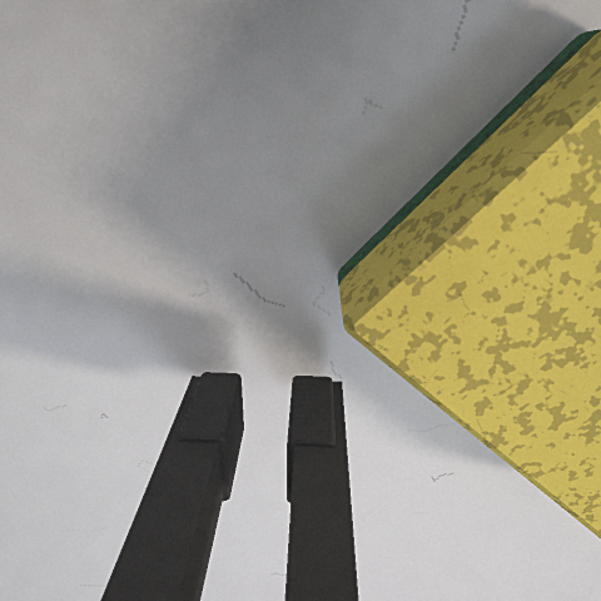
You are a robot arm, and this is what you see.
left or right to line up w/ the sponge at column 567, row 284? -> Right
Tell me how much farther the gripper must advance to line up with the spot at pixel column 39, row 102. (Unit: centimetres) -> 1.4 centimetres
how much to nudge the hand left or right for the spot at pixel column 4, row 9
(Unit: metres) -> Left by 0.050 metres
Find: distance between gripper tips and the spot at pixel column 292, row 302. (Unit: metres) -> 0.027 metres
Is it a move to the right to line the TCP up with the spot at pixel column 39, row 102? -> No
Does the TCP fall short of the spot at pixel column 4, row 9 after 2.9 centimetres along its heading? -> No
